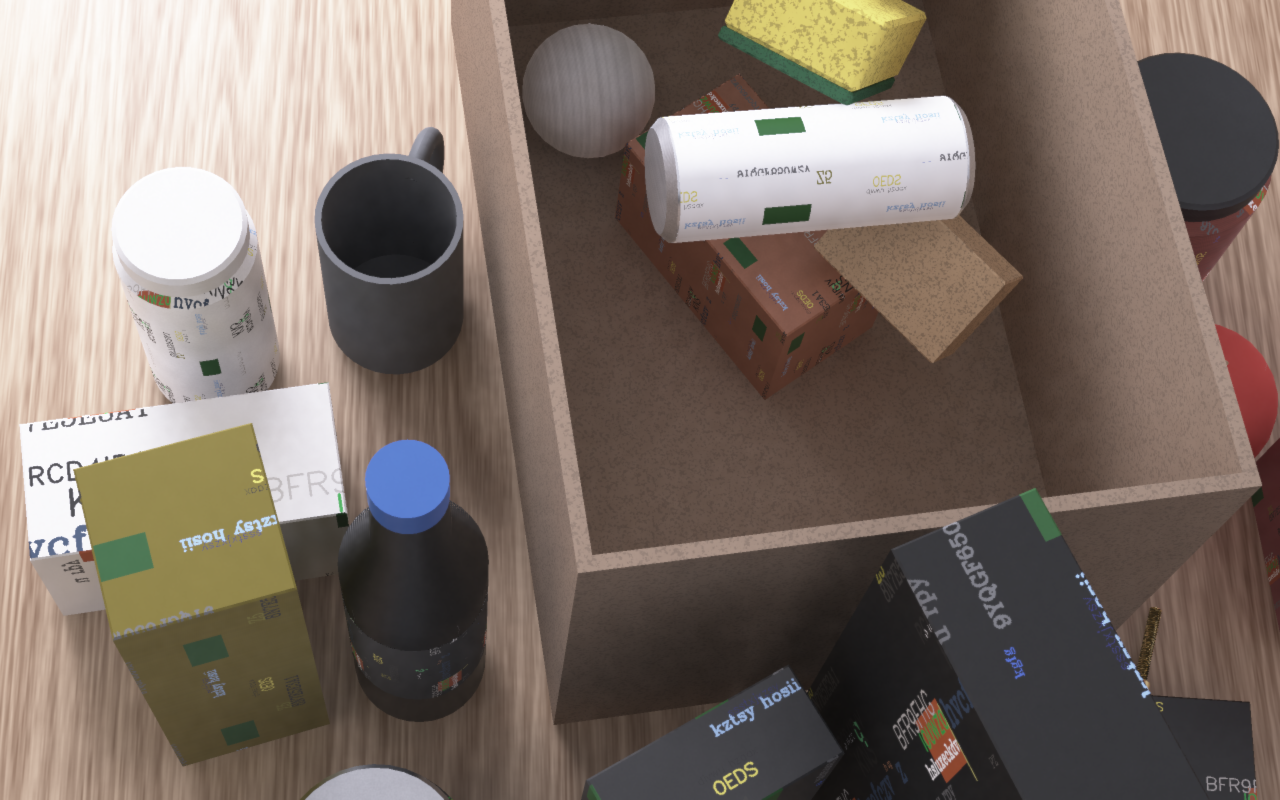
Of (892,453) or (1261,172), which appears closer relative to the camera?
(1261,172)

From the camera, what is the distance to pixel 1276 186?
1077 millimetres

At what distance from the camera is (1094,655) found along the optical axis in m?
0.651

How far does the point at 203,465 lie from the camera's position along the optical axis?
0.758 m

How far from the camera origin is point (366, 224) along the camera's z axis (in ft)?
3.213

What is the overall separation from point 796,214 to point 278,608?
27.2 cm

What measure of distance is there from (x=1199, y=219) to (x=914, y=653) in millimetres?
332

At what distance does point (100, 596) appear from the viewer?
91.9 centimetres

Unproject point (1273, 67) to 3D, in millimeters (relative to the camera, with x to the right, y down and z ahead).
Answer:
(344, -181, 1106)

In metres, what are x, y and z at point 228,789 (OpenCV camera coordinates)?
(-0.184, 0.174, 0.909)

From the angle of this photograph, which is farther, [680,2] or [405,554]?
[680,2]

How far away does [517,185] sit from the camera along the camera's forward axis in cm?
79.2

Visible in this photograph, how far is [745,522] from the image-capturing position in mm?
975

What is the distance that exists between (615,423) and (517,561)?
84 mm

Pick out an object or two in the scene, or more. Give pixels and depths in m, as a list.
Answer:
- jar [195,285]: 0.853 m
- box [923,278]: 0.906 m

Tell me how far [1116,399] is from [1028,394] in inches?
4.62

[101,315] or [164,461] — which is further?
[101,315]

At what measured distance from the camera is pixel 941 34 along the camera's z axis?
1.075 m
